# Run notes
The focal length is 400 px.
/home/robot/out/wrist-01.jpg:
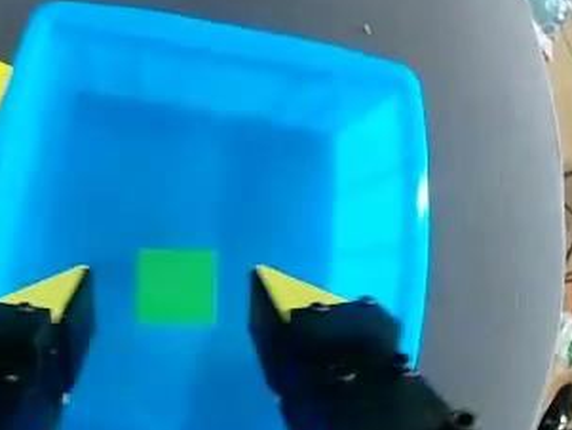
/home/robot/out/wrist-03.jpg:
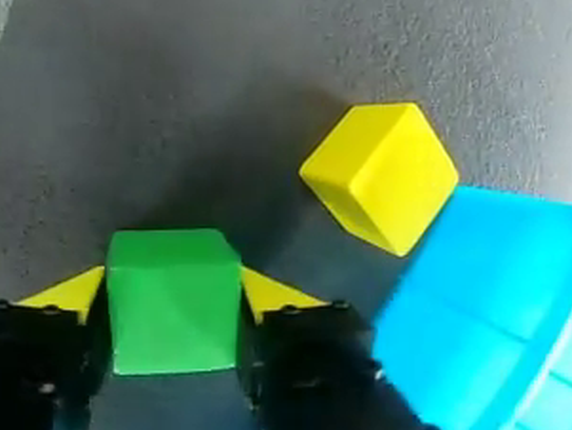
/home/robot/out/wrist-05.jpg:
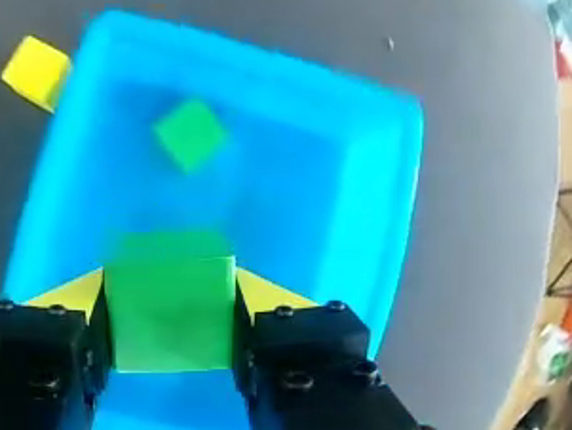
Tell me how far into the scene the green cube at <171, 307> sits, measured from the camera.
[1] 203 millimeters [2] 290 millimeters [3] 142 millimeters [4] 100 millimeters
[4]
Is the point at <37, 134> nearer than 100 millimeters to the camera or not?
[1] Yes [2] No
[2]
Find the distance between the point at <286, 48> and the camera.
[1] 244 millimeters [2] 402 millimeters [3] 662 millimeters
[1]
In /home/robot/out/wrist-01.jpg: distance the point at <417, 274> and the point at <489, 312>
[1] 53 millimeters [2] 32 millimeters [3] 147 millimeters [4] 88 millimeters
[3]
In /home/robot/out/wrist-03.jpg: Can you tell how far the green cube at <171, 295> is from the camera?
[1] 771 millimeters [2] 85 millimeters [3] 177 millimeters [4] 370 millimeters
[2]
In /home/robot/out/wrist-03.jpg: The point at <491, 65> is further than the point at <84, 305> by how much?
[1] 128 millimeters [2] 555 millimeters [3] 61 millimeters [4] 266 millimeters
[3]
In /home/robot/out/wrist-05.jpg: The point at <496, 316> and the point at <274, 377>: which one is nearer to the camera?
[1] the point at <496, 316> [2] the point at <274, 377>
[2]
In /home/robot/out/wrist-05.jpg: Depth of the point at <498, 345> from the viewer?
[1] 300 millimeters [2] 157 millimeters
[1]
